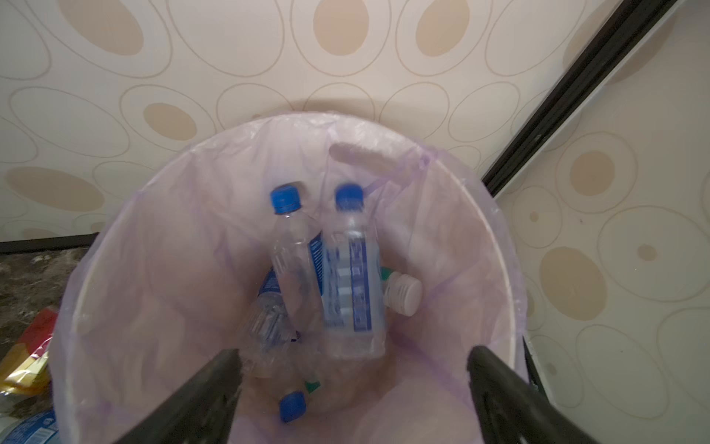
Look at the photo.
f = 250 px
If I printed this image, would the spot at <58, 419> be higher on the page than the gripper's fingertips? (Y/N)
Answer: N.
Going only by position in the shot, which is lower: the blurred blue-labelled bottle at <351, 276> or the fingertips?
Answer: The fingertips.
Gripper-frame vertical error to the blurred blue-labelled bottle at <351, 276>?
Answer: 7.3 cm down.
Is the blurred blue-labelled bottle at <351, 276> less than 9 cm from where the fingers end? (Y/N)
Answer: N.
